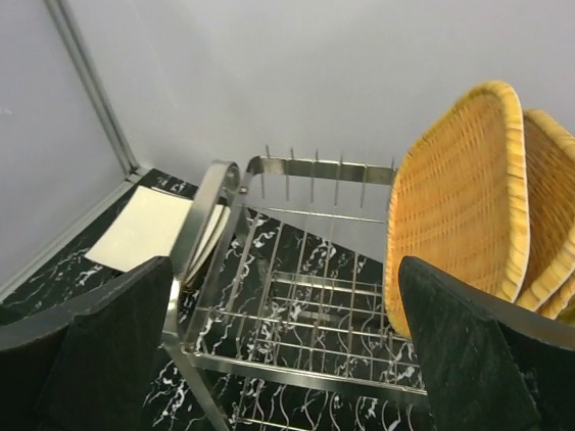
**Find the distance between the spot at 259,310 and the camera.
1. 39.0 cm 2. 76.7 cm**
2.

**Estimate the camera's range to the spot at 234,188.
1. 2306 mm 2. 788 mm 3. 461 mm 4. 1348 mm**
3.

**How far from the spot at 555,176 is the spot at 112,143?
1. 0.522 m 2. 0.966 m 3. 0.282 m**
2.

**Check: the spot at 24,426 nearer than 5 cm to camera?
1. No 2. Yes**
1.

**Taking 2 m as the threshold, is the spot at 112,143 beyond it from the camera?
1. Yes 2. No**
2.

